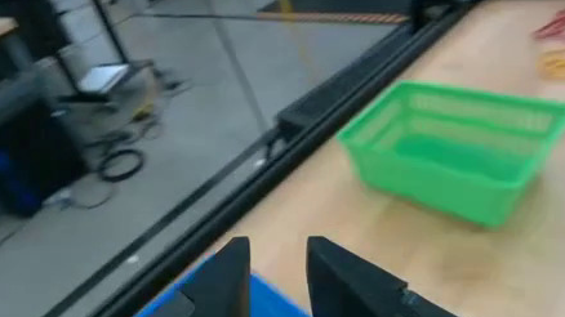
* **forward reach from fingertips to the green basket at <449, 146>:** 11.7 in
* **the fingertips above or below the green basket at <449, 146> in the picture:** below
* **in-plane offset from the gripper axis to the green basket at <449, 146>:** right 7.5 in, then down 1.7 in
